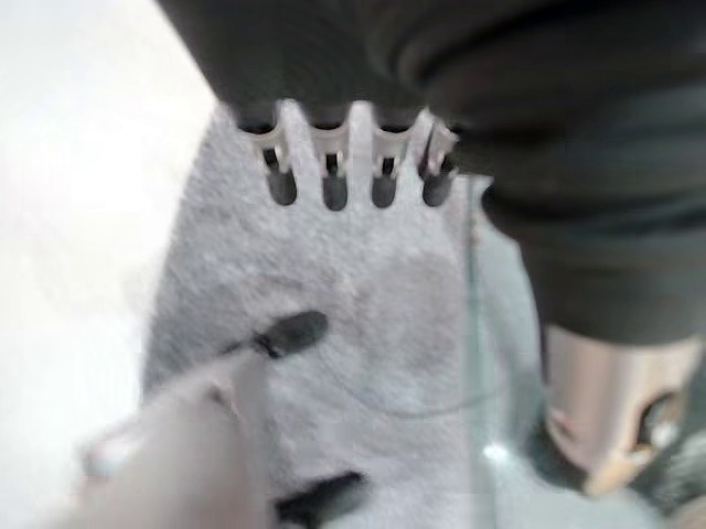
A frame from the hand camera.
depth at point (x=273, y=277) = 0.61 m
point (x=475, y=323) vs point (x=182, y=451) farther = Point (x=475, y=323)
point (x=173, y=152) vs point (x=483, y=420) farther = Point (x=483, y=420)
range to point (x=378, y=428) = 0.64 m
